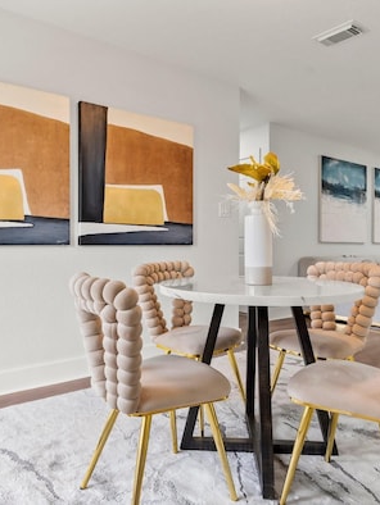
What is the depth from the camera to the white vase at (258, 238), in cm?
188.3
